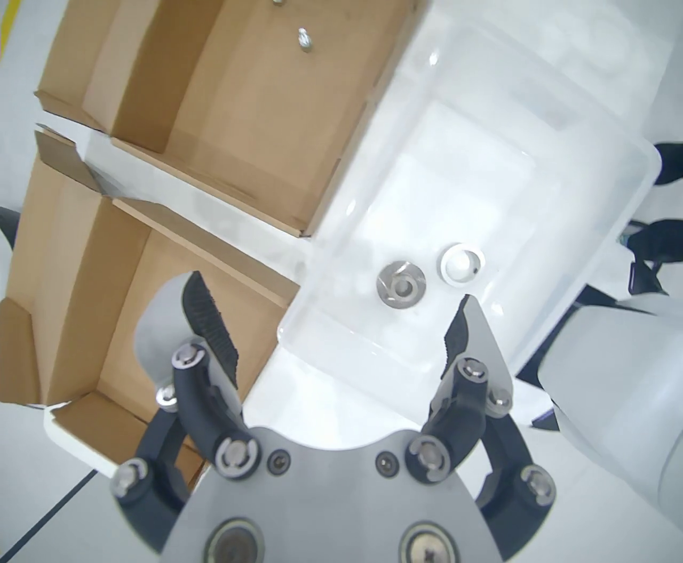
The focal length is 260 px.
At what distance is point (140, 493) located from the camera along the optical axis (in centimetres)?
5.6

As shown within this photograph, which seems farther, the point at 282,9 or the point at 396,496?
the point at 282,9

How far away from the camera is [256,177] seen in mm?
292

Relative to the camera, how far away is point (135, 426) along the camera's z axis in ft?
1.171

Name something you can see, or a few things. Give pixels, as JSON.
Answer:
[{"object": "ring", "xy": [461, 262]}]

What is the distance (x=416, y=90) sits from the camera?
0.262 metres

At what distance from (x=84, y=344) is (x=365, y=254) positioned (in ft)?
1.262

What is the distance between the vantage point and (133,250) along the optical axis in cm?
30.7

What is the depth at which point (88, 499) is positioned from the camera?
0.511 metres

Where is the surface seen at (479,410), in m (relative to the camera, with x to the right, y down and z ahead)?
(0.041, 0.035, 0.069)

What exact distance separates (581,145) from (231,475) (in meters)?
0.405

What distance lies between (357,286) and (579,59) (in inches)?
13.69

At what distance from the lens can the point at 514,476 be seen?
0.203 feet

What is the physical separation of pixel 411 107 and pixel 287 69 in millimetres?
140

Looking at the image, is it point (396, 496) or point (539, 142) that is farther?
point (539, 142)

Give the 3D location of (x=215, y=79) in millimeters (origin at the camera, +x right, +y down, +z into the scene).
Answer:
(-133, -232, 274)

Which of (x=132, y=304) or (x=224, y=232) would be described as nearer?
(x=224, y=232)

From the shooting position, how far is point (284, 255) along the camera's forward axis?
1.012 feet
